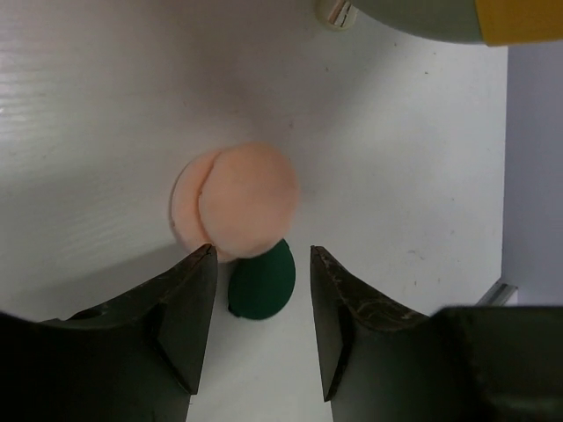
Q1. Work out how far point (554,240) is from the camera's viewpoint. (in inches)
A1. ~19.3 inches

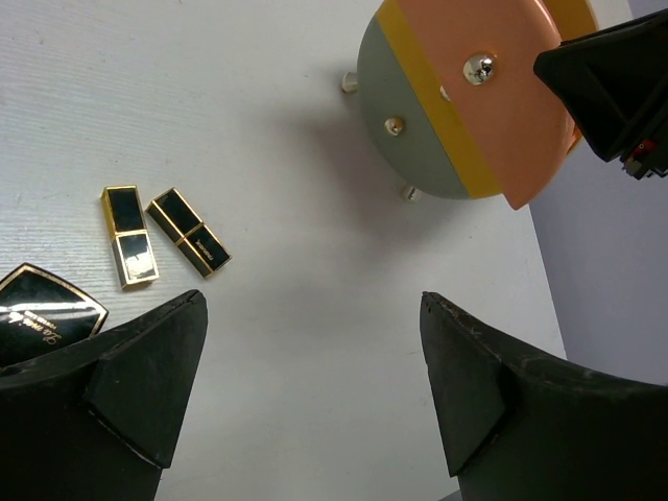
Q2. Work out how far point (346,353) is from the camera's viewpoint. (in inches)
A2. ~16.2 inches

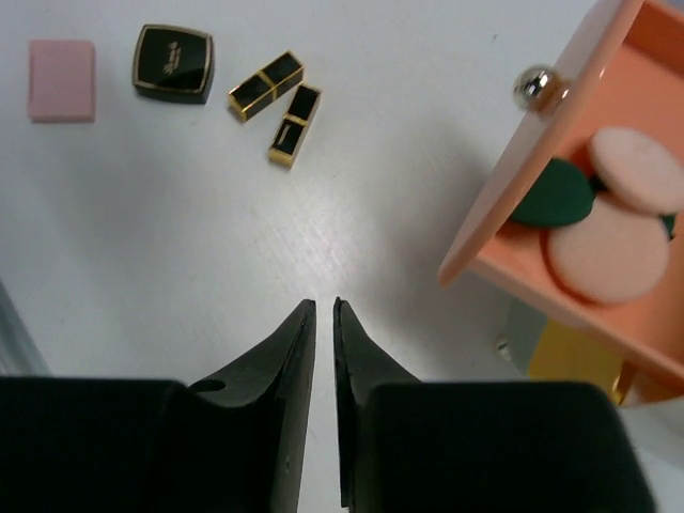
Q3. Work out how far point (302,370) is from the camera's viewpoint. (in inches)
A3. ~4.6 inches

